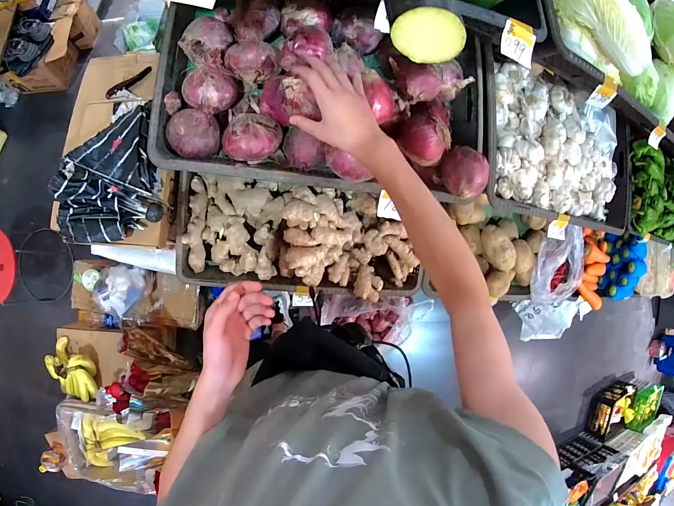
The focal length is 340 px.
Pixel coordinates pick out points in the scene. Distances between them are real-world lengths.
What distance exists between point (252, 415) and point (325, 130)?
1.326ft

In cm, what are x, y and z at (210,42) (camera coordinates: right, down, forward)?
(-19.1, -35.1, 46.3)

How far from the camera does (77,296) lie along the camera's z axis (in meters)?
1.00

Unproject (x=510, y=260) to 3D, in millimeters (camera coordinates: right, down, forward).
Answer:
(474, 22, 841)

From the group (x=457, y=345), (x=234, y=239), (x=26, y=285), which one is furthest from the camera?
(x=26, y=285)

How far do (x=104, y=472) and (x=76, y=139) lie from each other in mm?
1237

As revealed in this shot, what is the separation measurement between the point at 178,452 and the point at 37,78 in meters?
1.81

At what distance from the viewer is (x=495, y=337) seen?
0.33 metres

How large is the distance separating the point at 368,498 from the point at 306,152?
48.8 cm

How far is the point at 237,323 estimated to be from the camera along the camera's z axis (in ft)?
1.40

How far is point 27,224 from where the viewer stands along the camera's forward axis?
1231 millimetres

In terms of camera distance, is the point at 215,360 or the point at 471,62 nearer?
the point at 215,360

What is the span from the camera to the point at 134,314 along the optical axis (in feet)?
3.44

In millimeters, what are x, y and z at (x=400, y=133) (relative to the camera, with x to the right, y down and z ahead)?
(115, -199, 554)

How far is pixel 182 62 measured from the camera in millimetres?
492

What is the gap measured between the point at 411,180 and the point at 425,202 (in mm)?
33

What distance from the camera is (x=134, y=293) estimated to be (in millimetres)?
970

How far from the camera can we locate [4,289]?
810 mm

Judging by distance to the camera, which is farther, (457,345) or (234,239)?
(234,239)

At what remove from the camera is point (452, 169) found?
1.788 feet

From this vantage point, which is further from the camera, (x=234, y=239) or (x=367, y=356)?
(x=234, y=239)

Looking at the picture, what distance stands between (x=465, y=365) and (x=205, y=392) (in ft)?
0.99

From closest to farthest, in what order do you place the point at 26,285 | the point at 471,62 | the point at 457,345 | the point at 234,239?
the point at 457,345 < the point at 471,62 < the point at 234,239 < the point at 26,285
